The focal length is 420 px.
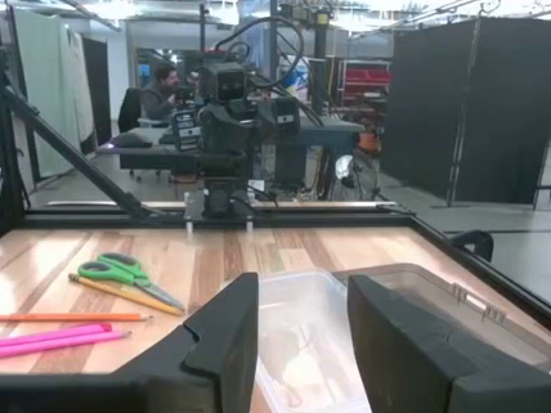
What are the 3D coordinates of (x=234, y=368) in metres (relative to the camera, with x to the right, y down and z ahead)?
(-0.007, 0.027, 0.069)

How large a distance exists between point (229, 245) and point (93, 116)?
15.499 ft

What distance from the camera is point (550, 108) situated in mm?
4067

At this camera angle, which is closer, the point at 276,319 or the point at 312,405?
the point at 312,405

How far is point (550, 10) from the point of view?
4316mm

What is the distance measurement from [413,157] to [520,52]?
56.31 inches

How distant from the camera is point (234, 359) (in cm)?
6.9

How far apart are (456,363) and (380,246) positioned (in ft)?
2.178

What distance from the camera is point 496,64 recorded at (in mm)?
3961

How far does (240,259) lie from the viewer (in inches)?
24.72

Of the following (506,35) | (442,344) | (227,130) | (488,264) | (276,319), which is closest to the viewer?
(442,344)

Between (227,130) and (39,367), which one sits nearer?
(39,367)

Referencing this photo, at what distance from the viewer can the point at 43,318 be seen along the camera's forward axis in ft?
1.439

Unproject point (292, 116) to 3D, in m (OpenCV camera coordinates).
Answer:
(0.025, -0.130, 0.611)

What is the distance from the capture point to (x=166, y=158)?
1.259 meters

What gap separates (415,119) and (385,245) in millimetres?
4364

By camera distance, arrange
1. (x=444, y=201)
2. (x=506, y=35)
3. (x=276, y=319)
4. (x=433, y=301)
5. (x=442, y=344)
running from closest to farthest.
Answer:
(x=442, y=344), (x=276, y=319), (x=433, y=301), (x=506, y=35), (x=444, y=201)

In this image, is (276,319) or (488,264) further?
(488,264)

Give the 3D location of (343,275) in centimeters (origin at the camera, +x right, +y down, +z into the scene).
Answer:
(8.9, 9.2, 55.3)

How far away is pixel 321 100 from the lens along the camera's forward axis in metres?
1.669

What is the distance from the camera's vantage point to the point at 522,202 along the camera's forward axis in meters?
4.390

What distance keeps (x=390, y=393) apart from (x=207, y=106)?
534 mm

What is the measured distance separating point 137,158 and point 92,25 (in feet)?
14.011
